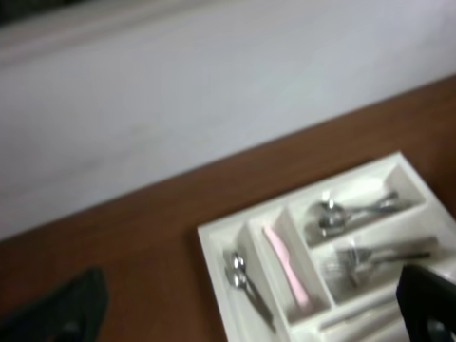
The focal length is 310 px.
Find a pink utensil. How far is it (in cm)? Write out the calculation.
Pixel: (282, 252)
Edge pixels: (269, 227), (307, 307)
Apparent size = sqrt((307 - 269)^2 + (307 - 227)^2) = 89 px
Real size ≈ 16.2 cm
Depth = focal length * real size / apparent size = 310 * 16.2 / 89 = 56.4 cm
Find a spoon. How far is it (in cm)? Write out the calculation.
Pixel: (336, 215)
Edge pixels: (318, 221), (398, 195)
Apparent size = sqrt((398 - 318)^2 + (221 - 195)^2) = 84 px
Real size ≈ 17.6 cm
Depth = focal length * real size / apparent size = 310 * 17.6 / 84 = 65.0 cm
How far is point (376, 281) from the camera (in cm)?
54.0
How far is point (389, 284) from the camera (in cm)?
50.2
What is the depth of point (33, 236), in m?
0.69
